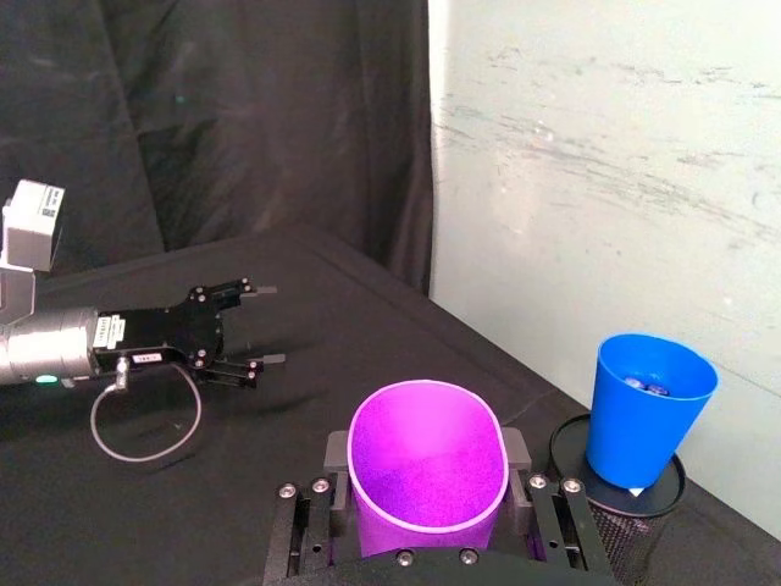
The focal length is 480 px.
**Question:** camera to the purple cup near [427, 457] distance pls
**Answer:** It's roughly 172 millimetres from the lens.

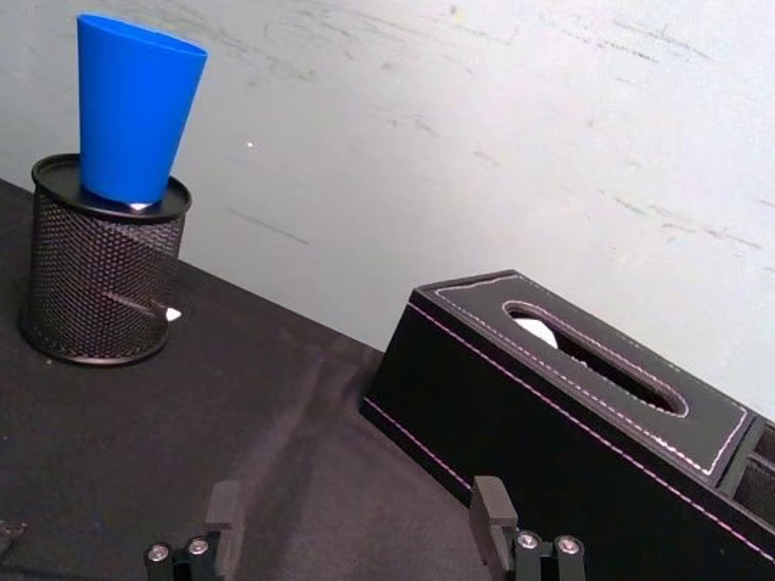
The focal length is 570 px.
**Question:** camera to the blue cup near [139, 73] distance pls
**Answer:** It's roughly 258 millimetres from the lens.

